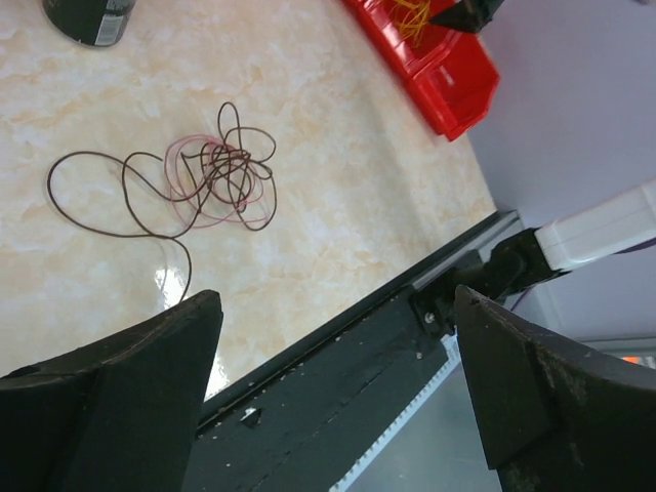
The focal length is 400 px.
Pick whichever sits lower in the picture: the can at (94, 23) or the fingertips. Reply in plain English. In the picture, the fingertips appear lower than the can at (94, 23).
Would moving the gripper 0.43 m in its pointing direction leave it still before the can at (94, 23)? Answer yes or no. no
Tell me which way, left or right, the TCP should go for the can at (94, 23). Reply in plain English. Relative to the gripper, the can at (94, 23) is on the left.
